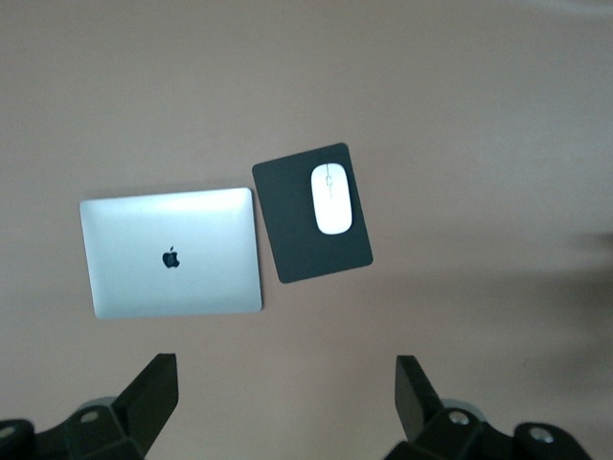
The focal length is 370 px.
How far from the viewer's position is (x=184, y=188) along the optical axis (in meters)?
0.63

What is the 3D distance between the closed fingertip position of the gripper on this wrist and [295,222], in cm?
47.1

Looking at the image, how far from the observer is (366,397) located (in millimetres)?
657

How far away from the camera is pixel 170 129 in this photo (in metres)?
0.62

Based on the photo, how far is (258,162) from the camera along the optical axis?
0.62 metres

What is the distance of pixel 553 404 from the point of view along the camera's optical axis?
2.091 feet

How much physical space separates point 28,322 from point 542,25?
101.4cm

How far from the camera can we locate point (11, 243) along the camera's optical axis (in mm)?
665

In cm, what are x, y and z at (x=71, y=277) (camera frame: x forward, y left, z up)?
(66.5, 43.0, -7.8)

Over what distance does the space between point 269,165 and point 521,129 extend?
41.1 cm

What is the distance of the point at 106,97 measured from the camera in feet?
2.05

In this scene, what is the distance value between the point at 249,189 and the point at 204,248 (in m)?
0.13

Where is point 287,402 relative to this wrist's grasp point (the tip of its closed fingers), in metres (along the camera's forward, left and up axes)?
(0.502, 0.029, -0.240)

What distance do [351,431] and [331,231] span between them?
368mm

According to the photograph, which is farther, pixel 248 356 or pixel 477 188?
pixel 248 356

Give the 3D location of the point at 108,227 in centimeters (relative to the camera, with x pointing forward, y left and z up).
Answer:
(64.2, 34.9, 1.1)

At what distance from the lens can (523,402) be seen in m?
0.64

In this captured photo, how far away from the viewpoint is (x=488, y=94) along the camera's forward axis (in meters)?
0.59

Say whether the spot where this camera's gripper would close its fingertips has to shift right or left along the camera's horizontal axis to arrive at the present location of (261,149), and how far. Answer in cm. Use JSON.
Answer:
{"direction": "left", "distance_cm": 6.9}

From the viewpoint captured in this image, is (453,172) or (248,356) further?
(248,356)

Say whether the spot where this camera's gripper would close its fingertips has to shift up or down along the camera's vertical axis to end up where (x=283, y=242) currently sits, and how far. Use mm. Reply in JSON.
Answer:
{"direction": "up", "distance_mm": 47}

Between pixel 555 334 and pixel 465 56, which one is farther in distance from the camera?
pixel 555 334

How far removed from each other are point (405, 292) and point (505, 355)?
204mm

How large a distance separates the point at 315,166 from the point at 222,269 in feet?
0.78

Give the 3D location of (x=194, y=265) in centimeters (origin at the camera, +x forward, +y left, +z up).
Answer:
(64.0, 19.8, -5.5)
